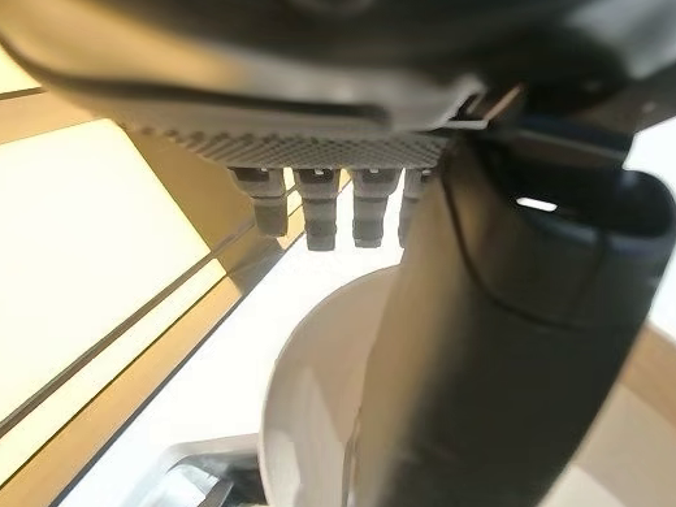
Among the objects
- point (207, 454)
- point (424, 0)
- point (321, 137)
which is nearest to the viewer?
point (424, 0)

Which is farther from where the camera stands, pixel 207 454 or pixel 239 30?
pixel 207 454

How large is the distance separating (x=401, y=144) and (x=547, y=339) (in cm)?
3.8

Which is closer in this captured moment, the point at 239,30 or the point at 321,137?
the point at 239,30

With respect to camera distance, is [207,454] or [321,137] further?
[207,454]

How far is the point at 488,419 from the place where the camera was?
0.059 meters

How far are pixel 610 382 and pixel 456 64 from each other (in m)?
0.050

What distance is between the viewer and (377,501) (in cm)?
8.3

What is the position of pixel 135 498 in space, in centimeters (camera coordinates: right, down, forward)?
(-13.5, 16.5, 26.7)

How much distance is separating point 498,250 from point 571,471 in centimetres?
17.7

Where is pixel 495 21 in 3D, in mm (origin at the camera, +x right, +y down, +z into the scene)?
(17, -25, 44)

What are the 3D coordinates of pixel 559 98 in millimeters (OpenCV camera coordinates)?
(29, -20, 51)

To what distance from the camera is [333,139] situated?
0.067m

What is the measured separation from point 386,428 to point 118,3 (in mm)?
76

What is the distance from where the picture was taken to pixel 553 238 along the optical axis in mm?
46

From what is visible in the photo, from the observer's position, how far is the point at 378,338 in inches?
3.51

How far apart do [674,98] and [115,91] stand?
0.242ft

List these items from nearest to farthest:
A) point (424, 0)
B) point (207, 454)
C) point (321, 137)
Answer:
point (424, 0), point (321, 137), point (207, 454)

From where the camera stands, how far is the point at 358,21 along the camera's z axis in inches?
1.74

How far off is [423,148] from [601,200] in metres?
0.029

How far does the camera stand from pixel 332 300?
206mm

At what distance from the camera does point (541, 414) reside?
0.189ft

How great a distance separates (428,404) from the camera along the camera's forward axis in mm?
63
